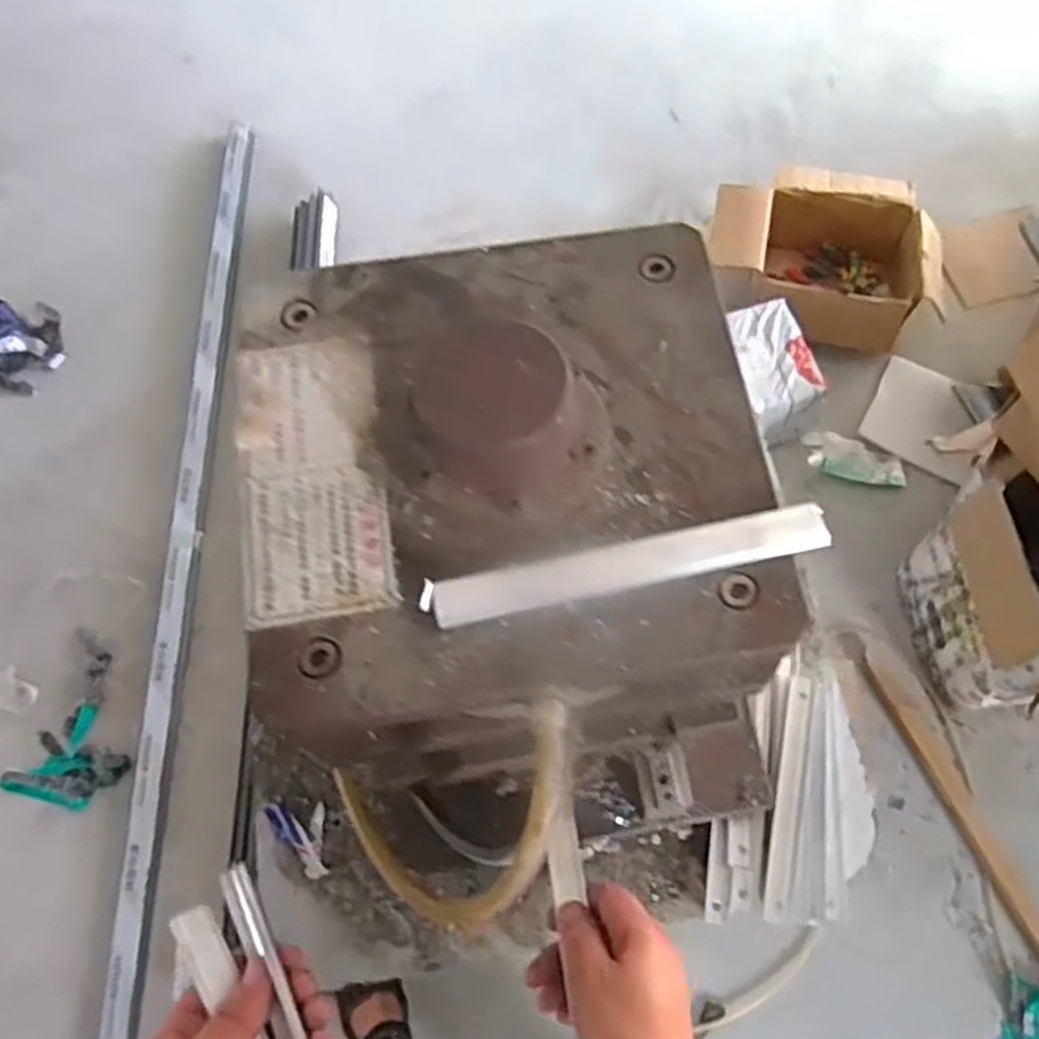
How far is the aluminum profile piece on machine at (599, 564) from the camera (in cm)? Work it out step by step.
Endpoints: (420, 611), (825, 525)
True size ~ 16.9 cm
Size in pixels = sqrt((825 - 420)**2 + (611 - 525)**2) = 414 px
Focal length ~ 840 px
Distance from the camera = focal length * true size / size in pixels = 840 * 16.9 / 414 = 34.3 cm
